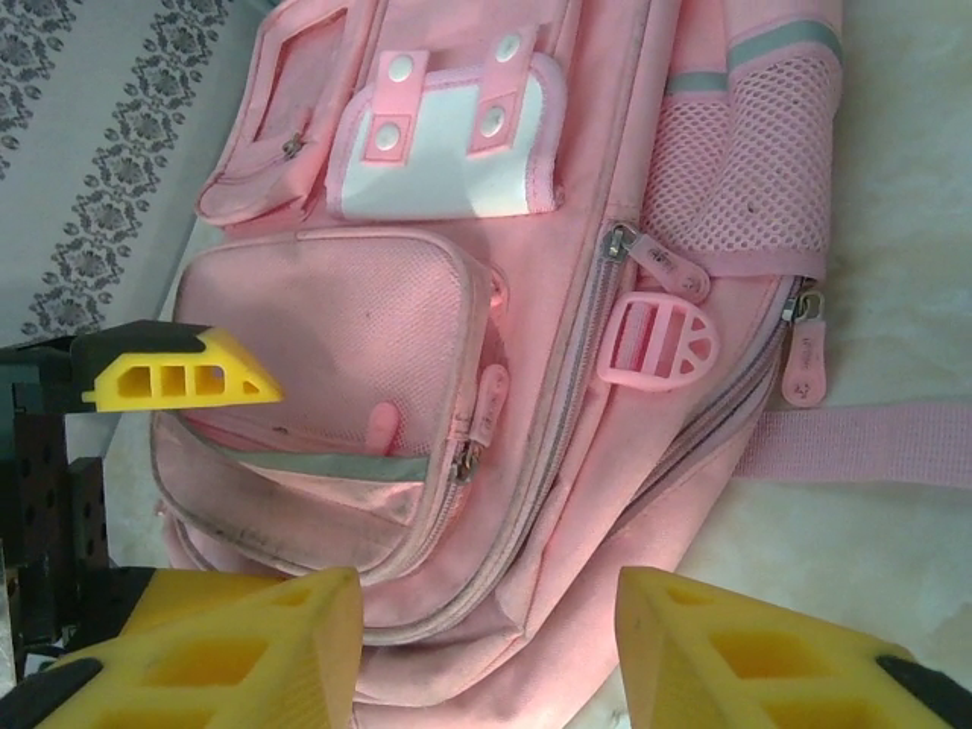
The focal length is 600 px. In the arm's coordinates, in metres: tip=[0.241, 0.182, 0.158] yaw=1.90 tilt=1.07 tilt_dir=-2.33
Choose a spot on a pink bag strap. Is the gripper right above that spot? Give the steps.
Pink bag strap: at (908, 441)
Going straight down, the gripper lands at: (777, 622)
Gap right in the image ≈ 0.050 m
Gap up in the image ≈ 0.051 m
Image right, in the arm's axes = (cos(yaw), sin(yaw)) = (cos(1.90), sin(1.90)) = (-0.323, 0.946)
Image up, in the arm's axes = (-sin(yaw), cos(yaw)) = (-0.946, -0.323)
Move = gap right × image right + gap up × image up = 0.050 × (-0.323, 0.946) + 0.051 × (-0.946, -0.323) = (-0.064, 0.031) m
New position = tip + move = (0.241, 0.182) + (-0.064, 0.031) = (0.177, 0.213) m
Distance to move = √((-0.064)² + 0.031²) = 0.071 m
Lined up (within 0.02 m)? 0.071 ≥ 0.02, so no
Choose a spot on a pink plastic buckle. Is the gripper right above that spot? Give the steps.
Pink plastic buckle: at (659, 348)
Going straight down, the gripper lands at: (777, 622)
Gap right in the image ≈ -0.007 m
Gap up in the image ≈ 0.084 m
Image right, in the arm's axes = (cos(yaw), sin(yaw)) = (cos(1.90), sin(1.90)) = (-0.323, 0.946)
Image up, in the arm's axes = (-sin(yaw), cos(yaw)) = (-0.946, -0.323)
Move = gap right × image right + gap up × image up = -0.007 × (-0.323, 0.946) + 0.084 × (-0.946, -0.323) = (-0.077, -0.034) m
New position = tip + move = (0.241, 0.182) + (-0.077, -0.034) = (0.164, 0.148) m
Distance to move = √((-0.077)² + (-0.034)²) = 0.084 m
Lined up (within 0.02 m)? 0.084 ≥ 0.02, so no
